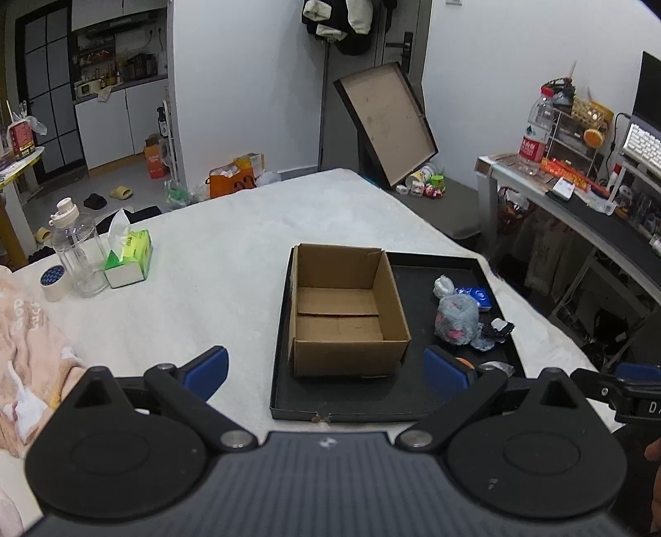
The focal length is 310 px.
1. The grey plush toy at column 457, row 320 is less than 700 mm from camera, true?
yes
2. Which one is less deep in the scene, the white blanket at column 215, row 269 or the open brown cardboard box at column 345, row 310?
The open brown cardboard box is closer to the camera.
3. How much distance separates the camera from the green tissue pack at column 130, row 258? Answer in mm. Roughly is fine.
The depth is 557 mm.
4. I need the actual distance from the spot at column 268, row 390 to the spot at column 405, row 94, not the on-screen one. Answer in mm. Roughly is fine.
I'd say 1120 mm.
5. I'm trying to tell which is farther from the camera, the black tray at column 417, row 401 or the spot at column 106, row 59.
The farther one is the spot at column 106, row 59.
